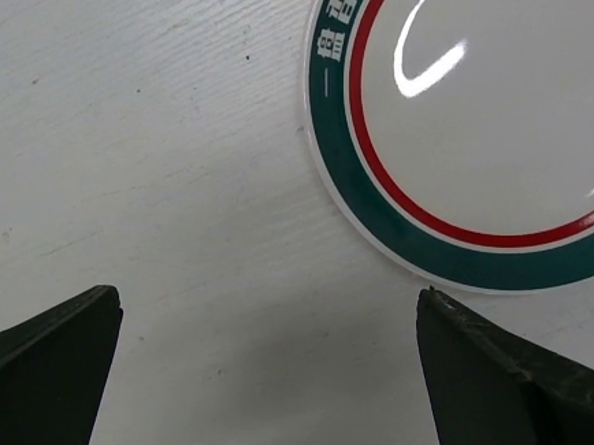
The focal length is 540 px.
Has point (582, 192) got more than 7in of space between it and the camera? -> yes
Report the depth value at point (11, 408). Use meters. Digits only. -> 0.089
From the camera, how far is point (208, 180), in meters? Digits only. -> 0.247
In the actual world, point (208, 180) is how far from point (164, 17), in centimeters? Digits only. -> 7.3
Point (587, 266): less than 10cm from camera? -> no
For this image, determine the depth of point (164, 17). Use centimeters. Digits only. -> 23.6
